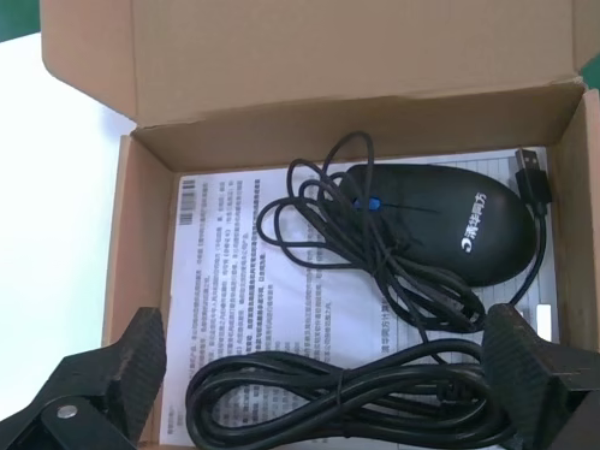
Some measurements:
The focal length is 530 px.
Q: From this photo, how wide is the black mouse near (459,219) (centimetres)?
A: 5.0 cm
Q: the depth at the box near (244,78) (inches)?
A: 10.6 in
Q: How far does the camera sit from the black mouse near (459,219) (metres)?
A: 0.257 m
